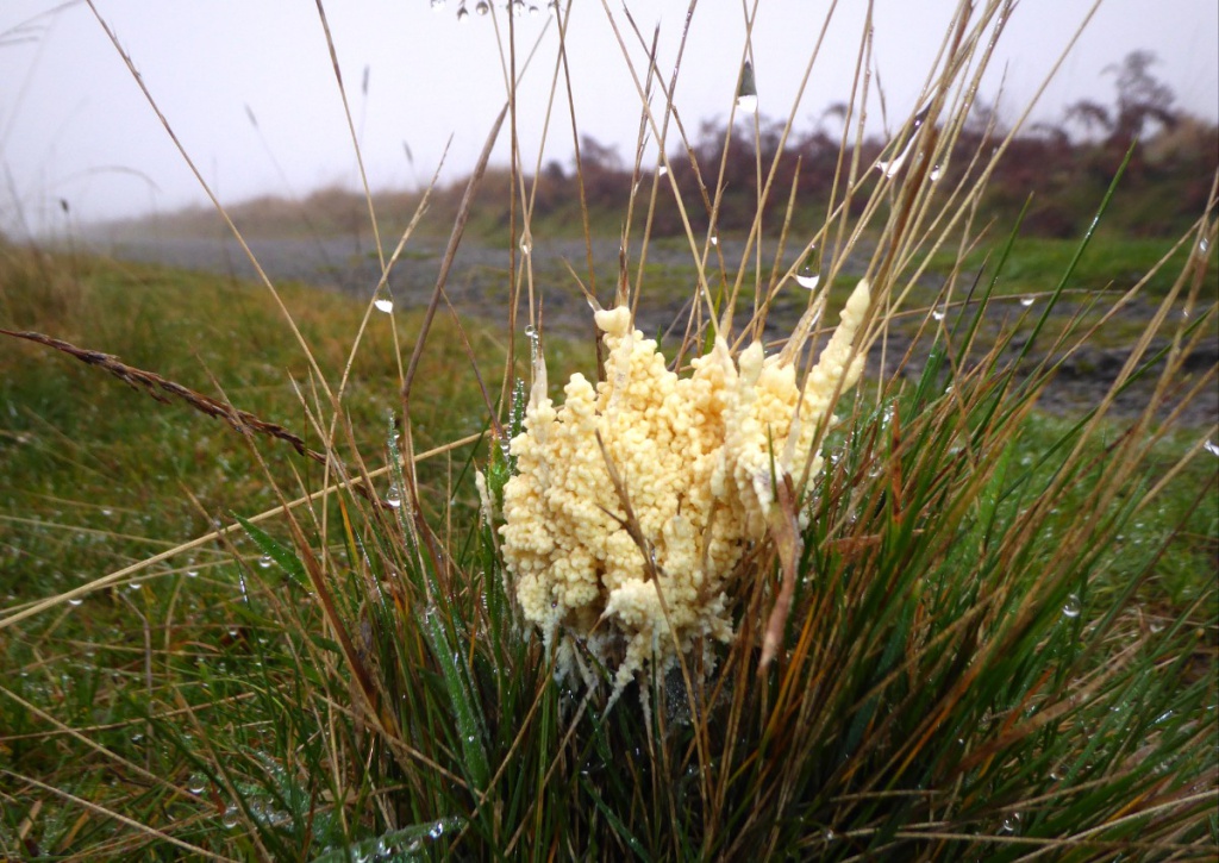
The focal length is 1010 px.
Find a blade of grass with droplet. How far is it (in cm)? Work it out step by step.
Pixel: (460, 700)
Edge pixels: (435, 610), (486, 788)
Size in the image = sqrt((486 - 435)**2 + (788 - 610)**2) = 185 px
Physical size ~ 2.7 cm
Distance from the camera = focal length * physical size / size in the image = 1010 * 2.7 / 185 = 14.7 cm
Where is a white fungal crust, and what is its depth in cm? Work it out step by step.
Pixel: (664, 487)
Edge pixels: (533, 621), (862, 282)
Size in the image = sqrt((862 - 533)**2 + (621 - 282)**2) = 472 px
Physical size ~ 6.6 cm
Distance from the camera = focal length * physical size / size in the image = 1010 * 6.6 / 472 = 14.1 cm
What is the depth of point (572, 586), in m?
0.14
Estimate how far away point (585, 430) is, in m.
0.14
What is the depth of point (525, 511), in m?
0.14
